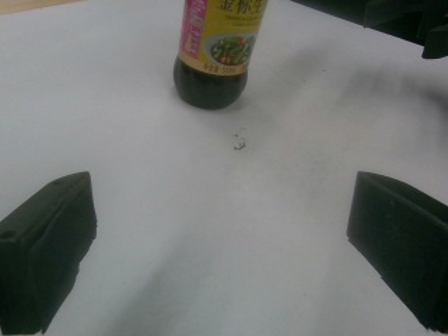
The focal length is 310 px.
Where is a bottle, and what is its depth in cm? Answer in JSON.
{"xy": [221, 21], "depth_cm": 21.1}
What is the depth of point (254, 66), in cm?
34.4
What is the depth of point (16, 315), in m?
0.061
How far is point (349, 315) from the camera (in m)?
0.158
